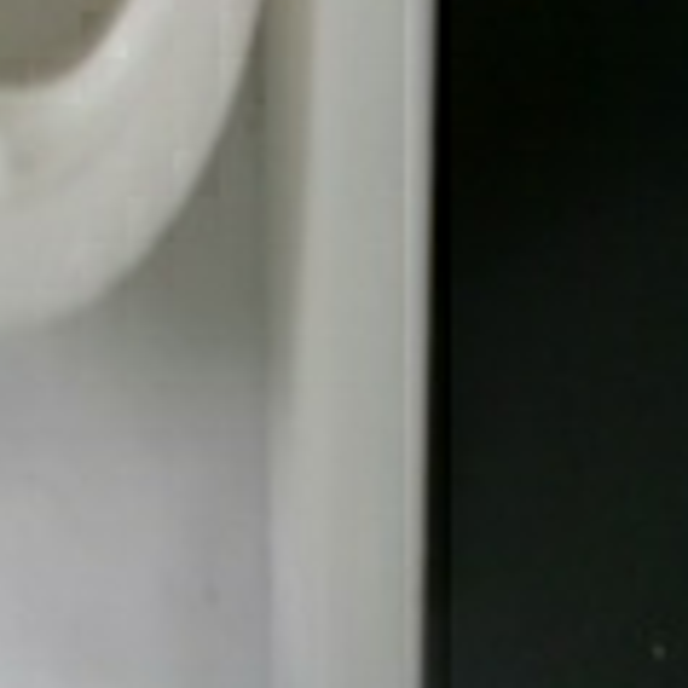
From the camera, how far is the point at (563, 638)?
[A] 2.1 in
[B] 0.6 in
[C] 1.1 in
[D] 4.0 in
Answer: [D]
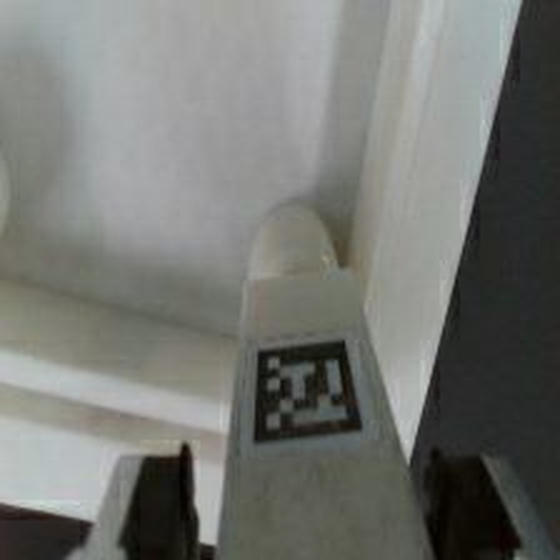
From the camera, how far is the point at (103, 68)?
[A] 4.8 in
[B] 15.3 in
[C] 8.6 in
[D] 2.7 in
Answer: [A]
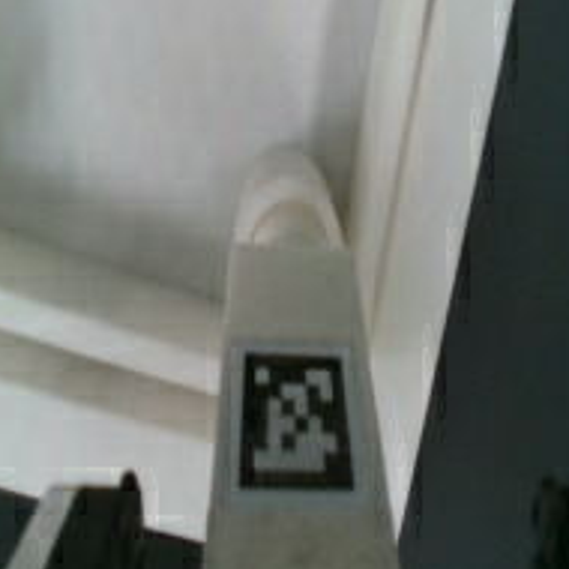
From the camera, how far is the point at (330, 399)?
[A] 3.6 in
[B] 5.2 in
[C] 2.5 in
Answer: [A]
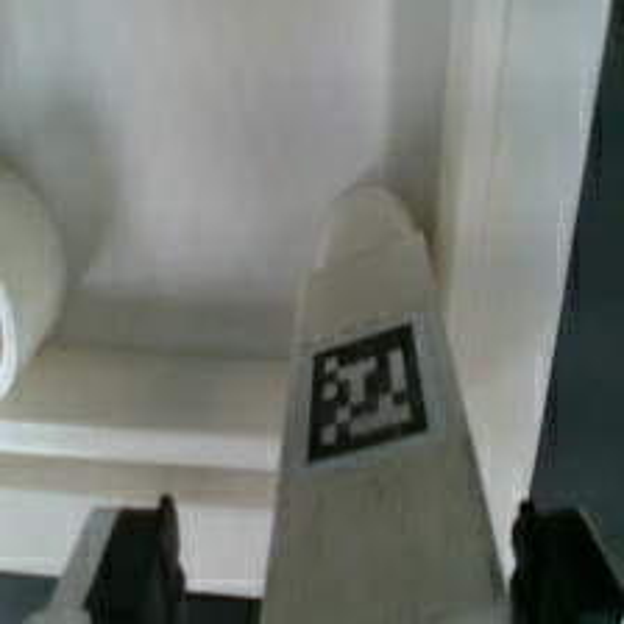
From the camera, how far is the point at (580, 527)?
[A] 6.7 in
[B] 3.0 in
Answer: [B]
